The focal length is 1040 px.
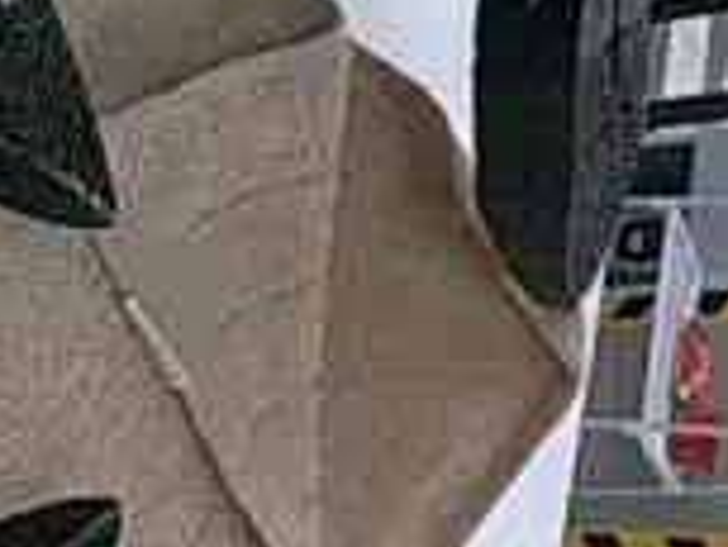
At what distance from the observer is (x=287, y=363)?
29.9 cm

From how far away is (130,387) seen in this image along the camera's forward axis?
0.857ft

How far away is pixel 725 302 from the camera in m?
2.371

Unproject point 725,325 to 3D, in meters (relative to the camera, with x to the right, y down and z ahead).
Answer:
(0.846, 0.121, 2.338)

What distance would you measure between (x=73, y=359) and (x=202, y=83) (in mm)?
77

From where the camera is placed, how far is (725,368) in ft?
7.461

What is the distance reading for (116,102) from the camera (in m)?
0.267

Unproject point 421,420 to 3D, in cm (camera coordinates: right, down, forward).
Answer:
(1.8, 4.5, 31.1)

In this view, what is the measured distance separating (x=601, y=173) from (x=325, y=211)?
83mm

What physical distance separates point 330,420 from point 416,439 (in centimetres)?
2.6

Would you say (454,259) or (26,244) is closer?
(26,244)

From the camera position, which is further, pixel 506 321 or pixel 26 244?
pixel 506 321

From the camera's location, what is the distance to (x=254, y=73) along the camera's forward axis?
0.283 metres

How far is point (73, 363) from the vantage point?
0.248 m

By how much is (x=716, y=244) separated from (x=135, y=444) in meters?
2.390

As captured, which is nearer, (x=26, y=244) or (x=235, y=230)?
(x=26, y=244)

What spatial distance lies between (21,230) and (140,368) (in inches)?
1.79

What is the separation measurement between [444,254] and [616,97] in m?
0.072

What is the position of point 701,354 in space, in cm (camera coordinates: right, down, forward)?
(70.1, 16.7, 207.6)

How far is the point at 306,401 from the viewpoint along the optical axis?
11.96 inches

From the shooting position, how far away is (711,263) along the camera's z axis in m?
2.445
